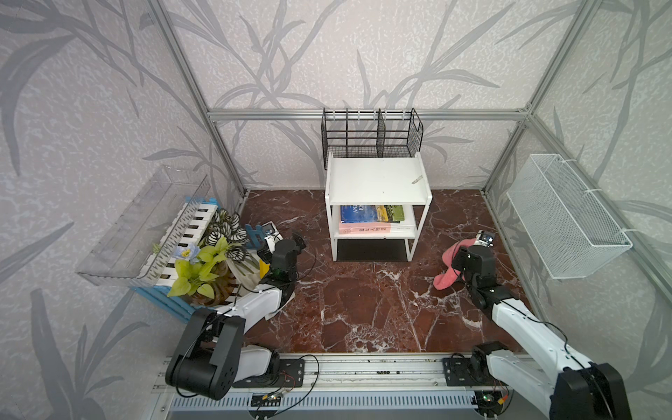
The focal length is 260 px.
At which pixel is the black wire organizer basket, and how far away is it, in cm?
(391, 131), 105.3 cm
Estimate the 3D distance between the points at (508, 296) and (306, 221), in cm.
78.2
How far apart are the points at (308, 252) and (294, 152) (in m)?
0.438
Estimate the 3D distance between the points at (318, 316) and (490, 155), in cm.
98.0
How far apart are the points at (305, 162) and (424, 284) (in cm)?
71.7
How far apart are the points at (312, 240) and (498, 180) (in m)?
0.898
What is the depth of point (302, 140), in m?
1.075
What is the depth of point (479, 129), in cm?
104.5
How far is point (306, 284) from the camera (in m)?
0.936
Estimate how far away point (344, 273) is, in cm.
95.9
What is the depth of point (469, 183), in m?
1.267
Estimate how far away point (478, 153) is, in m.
1.134
